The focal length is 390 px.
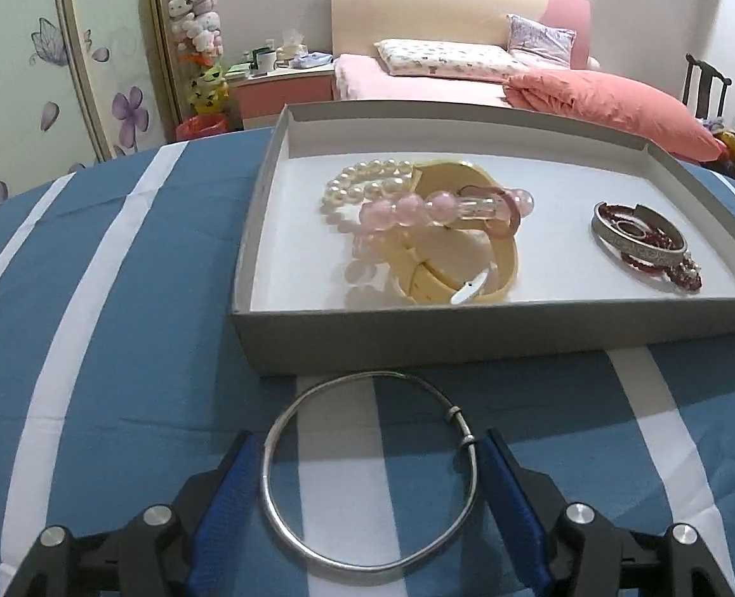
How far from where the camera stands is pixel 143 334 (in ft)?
0.50

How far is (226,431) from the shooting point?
0.12m

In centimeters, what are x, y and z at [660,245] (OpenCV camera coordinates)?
(18.3, -3.9, 19.3)

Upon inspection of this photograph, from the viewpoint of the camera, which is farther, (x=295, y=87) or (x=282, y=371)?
(x=295, y=87)

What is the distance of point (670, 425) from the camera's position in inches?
4.73

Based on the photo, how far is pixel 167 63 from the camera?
5.164ft

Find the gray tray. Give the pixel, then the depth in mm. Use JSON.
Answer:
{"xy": [499, 334], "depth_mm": 127}

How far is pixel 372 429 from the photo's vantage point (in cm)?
12.4

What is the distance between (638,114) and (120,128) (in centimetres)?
184.8

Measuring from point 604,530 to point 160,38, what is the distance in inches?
89.27

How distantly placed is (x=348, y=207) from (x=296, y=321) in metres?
0.12

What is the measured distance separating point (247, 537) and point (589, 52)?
9.041 feet

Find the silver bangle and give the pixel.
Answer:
(372, 474)

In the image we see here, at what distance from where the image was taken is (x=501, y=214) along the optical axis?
0.14 meters

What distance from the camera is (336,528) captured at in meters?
0.10

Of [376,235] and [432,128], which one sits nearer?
[376,235]

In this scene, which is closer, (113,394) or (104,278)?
(113,394)

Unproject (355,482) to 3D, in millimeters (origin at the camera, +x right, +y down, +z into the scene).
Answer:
(-4, 57, 111)

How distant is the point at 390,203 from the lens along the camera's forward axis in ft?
0.51
